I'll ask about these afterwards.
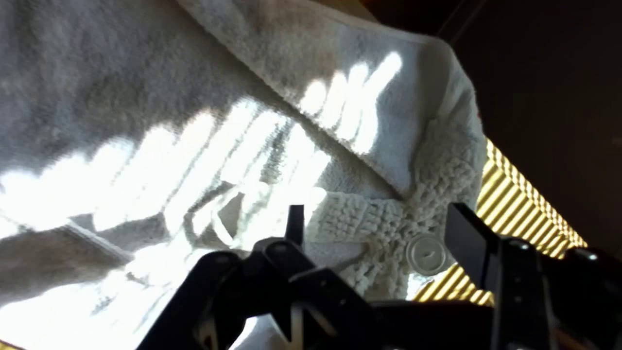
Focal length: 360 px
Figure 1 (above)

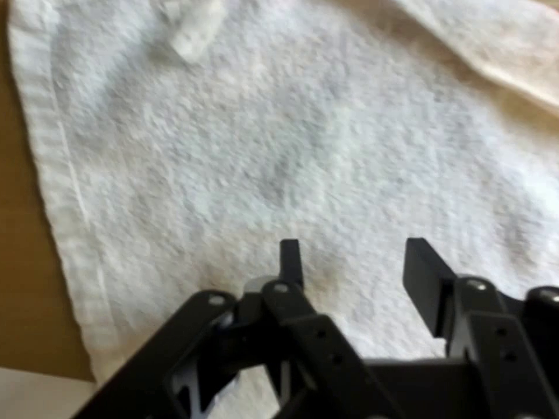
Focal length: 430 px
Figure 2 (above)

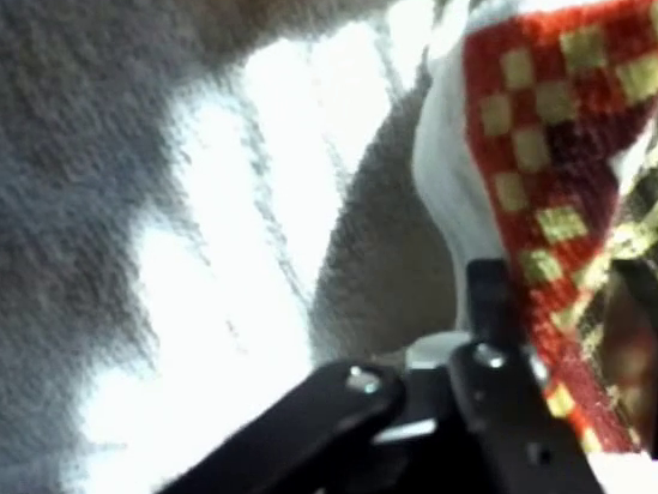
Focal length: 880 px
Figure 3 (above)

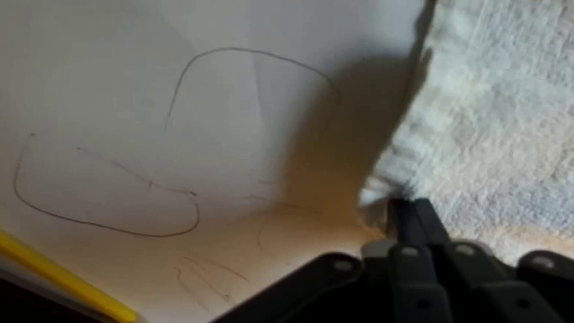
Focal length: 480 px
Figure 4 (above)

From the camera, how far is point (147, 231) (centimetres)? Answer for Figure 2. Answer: 19.2 cm.
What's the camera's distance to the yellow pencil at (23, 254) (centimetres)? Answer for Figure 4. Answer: 21.3 cm.
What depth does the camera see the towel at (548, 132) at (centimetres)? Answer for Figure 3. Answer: 14.7 cm.
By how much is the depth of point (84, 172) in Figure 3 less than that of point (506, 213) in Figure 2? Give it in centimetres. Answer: 3.8 cm.
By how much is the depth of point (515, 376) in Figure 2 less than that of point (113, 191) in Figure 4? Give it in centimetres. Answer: 12.0 cm.
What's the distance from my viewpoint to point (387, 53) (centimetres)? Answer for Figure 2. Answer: 17.9 cm.
